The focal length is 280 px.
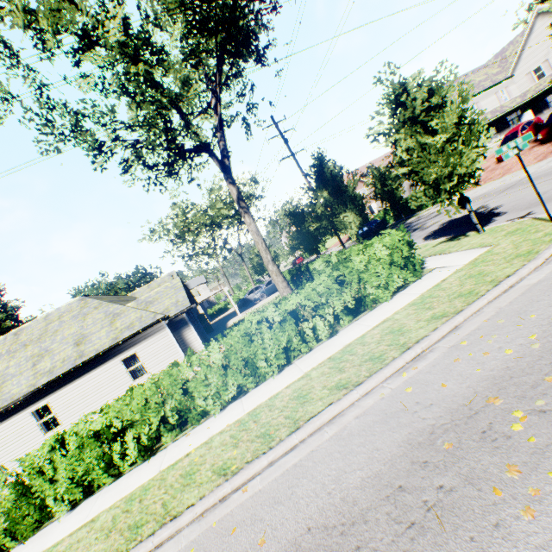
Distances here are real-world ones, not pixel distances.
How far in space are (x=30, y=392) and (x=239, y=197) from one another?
49.6 ft

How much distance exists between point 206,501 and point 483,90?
45624 mm

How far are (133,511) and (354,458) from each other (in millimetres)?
4603

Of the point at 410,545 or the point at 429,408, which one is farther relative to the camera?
the point at 429,408

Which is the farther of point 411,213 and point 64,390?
point 411,213

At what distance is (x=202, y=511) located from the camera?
4445 millimetres

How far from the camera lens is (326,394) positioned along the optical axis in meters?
5.55

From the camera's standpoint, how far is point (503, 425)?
316cm

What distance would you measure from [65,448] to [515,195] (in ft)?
65.4

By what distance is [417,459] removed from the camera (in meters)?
3.34

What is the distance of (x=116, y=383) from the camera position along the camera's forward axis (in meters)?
15.6

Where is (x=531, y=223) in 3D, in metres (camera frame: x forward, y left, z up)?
(8.31, -7.70, 1.57)

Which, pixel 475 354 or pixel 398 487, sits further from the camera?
pixel 475 354

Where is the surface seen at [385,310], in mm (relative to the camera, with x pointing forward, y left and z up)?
(8117, -3234, -1002)

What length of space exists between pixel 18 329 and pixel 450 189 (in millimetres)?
26578

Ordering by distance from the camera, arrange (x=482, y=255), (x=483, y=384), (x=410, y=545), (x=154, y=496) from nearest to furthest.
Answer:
(x=410, y=545), (x=483, y=384), (x=154, y=496), (x=482, y=255)

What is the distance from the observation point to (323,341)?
839cm

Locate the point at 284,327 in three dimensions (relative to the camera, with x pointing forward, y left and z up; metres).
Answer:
(8.21, -0.24, -1.53)

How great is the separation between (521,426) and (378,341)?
136 inches

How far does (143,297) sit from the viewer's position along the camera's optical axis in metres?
18.4

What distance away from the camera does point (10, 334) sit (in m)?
18.9

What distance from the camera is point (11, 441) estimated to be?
14.5 m

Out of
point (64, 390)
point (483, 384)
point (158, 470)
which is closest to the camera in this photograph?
point (483, 384)
